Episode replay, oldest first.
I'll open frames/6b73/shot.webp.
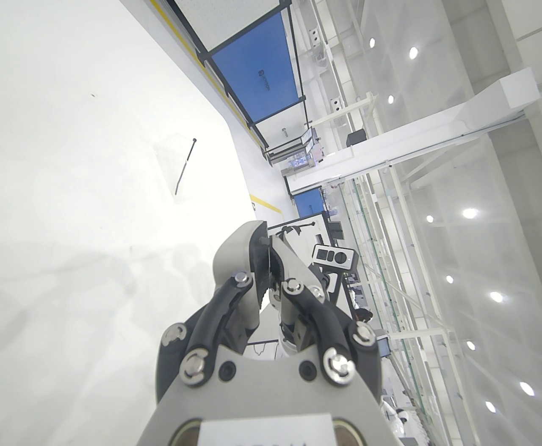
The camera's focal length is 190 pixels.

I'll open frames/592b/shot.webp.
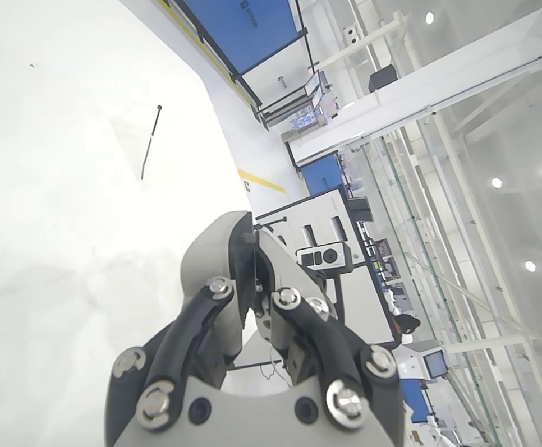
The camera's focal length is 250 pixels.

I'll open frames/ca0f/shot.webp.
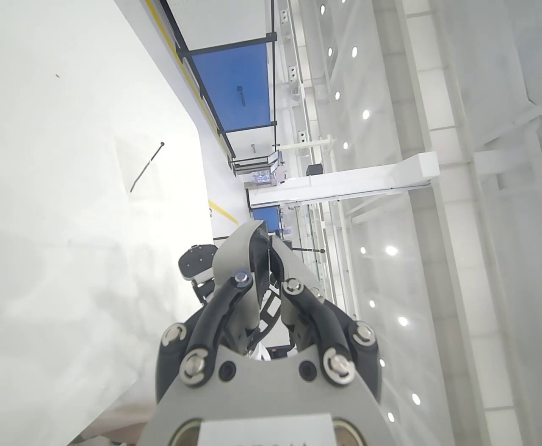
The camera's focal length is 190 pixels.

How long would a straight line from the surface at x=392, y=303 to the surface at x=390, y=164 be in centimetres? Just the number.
268
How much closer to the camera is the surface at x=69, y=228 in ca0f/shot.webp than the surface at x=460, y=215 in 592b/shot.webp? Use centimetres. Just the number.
391
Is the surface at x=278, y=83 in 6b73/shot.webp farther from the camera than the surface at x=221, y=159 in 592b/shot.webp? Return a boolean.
true
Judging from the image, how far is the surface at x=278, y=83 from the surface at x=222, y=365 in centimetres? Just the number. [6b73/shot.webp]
254
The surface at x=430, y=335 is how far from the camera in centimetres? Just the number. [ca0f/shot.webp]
312
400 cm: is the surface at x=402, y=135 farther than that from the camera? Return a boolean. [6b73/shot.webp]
false
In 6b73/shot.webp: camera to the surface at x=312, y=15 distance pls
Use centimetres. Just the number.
403
